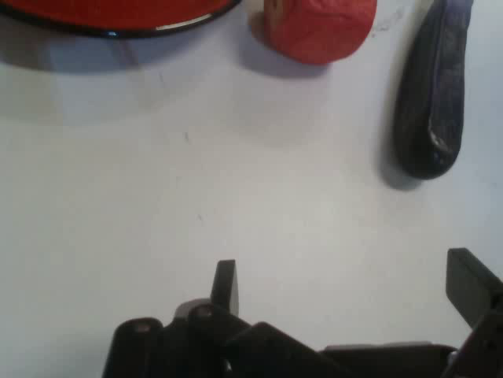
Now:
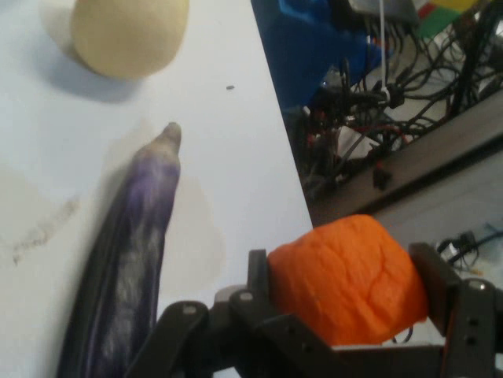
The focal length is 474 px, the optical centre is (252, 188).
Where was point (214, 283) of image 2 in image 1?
[476, 86]
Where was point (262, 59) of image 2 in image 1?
out of view
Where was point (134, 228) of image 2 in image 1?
[450, 18]
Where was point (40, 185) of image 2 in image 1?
out of view
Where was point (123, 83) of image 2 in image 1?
out of view
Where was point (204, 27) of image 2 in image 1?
out of view
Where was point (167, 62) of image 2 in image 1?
out of view
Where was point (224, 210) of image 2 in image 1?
[484, 44]
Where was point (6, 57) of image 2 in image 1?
out of view
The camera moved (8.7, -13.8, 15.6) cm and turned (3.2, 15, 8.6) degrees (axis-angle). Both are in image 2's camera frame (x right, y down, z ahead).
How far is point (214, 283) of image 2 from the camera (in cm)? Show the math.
In image 1: (476, 86)
Lens distortion: small
Without the rotation = (476, 86) rotated by (-3.2, -15, -8.6) degrees = (323, 100)
Parallax in y = 100 - 283 = -183 px
Pixels from centre = 100 - 188 = -88 px
Depth = (focal length · move down - pixels from centre · move ahead) / parallax = (474 · (-13.8) - (-88) · 15.6) / (-183) = (-6541.2 - (-1372.8)) / (-183) = -5168.4 / (-183) = 28.2 cm
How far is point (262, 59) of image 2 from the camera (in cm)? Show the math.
In image 1: out of view, so can't triangulate
Estimated depth ≈ 40.6 cm
